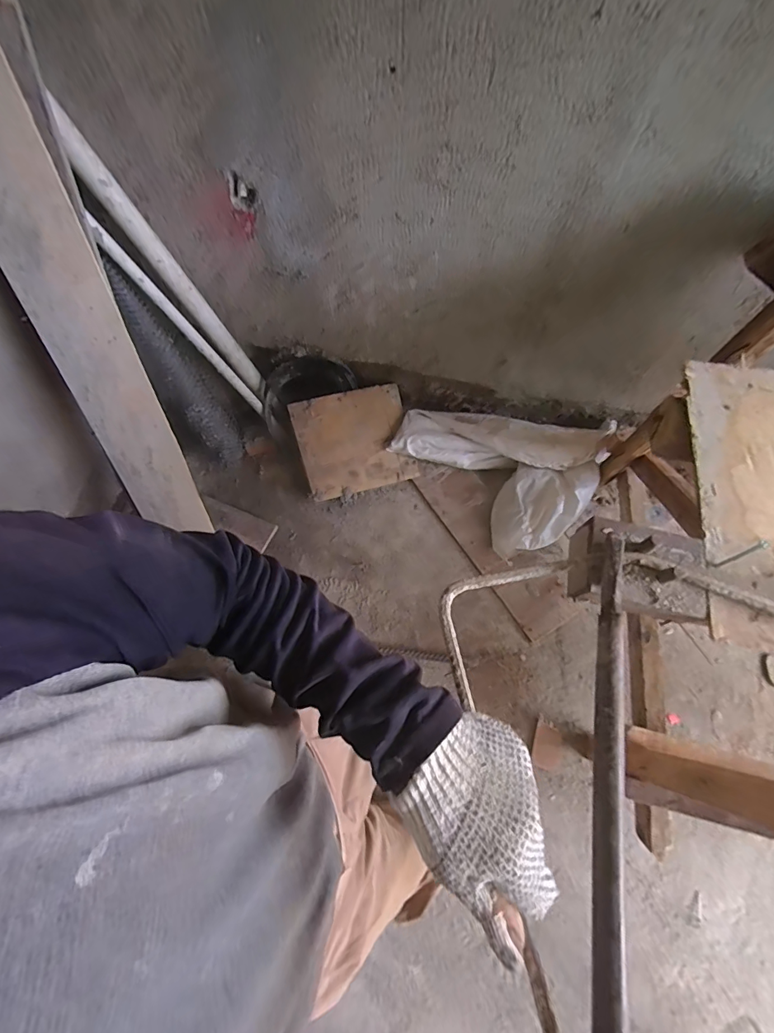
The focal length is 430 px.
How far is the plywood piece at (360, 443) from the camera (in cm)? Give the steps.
Opposite edges: (295, 439), (403, 411)
Actual size ≈ 37.7 cm
Size in the image = √((403 - 295)² + (439 - 411)²) = 112 px
Distance from the camera = focal length · actual size / size in the image = 430 · 37.7 / 112 = 144.7 cm
